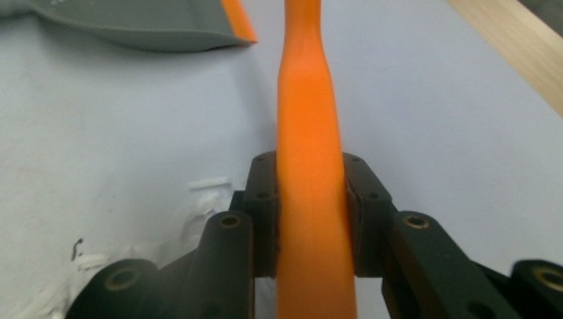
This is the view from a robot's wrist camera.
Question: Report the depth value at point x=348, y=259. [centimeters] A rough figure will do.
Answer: 8 centimeters

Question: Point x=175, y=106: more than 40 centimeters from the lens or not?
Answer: no

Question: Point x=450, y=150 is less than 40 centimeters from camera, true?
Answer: yes

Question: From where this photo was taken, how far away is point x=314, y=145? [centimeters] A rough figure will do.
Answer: 9 centimeters

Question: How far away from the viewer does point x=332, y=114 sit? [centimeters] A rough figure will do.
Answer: 10 centimeters

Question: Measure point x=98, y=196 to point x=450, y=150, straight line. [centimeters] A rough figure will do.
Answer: 21 centimeters

